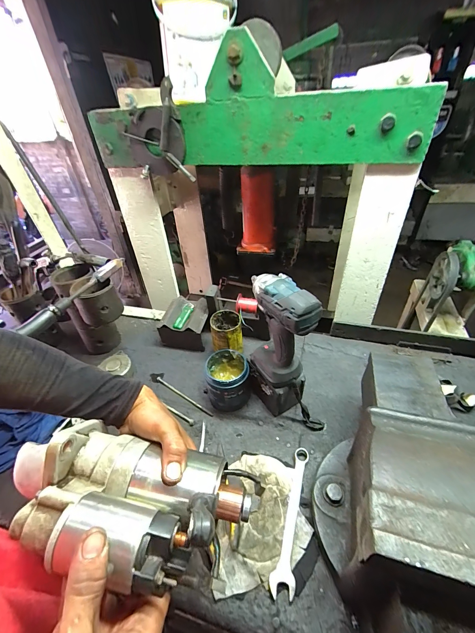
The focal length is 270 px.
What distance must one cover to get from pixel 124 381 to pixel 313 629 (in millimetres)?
395

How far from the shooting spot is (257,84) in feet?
1.722

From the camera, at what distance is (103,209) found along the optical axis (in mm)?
2185

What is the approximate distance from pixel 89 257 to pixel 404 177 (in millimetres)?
717

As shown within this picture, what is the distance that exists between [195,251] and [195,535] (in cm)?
109.4

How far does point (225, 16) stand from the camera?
0.601m

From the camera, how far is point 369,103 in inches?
20.04

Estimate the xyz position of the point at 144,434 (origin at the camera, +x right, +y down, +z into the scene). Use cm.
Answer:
(-10.6, 13.5, 31.3)

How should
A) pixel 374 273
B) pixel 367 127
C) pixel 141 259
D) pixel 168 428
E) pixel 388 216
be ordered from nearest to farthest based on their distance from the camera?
pixel 168 428
pixel 367 127
pixel 388 216
pixel 374 273
pixel 141 259

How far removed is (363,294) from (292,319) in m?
0.475

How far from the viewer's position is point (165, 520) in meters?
0.228

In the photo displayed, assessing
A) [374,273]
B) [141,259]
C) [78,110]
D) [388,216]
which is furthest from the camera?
[78,110]

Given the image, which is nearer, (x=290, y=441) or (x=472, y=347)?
(x=290, y=441)

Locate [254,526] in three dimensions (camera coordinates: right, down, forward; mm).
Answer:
(26, 323, 421)

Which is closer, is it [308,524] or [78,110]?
[308,524]

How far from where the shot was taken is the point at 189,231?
1138 mm

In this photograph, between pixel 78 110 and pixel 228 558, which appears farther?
pixel 78 110

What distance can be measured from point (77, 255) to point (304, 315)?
21.87 inches

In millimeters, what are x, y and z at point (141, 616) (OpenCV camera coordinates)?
(-70, 218, 199)

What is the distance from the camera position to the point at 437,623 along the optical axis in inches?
9.63

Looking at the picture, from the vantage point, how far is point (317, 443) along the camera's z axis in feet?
1.740

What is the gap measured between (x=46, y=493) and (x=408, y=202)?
76.9 centimetres

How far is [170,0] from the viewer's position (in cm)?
47.6
